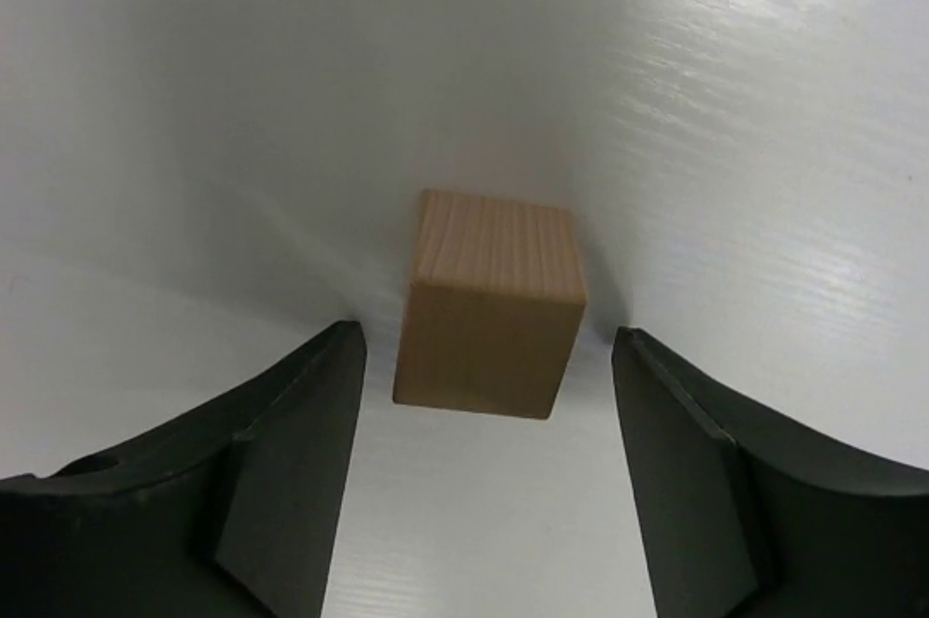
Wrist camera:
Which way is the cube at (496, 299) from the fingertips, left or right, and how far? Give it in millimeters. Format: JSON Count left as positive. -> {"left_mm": -3}
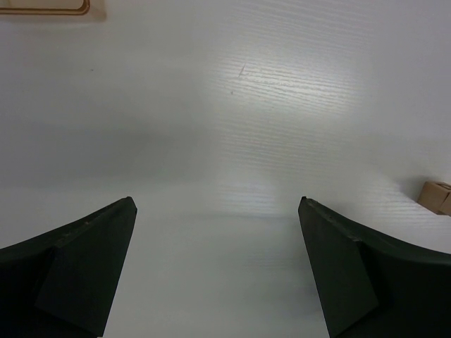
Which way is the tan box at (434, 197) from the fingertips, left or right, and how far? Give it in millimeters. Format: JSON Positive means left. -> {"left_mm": -247}
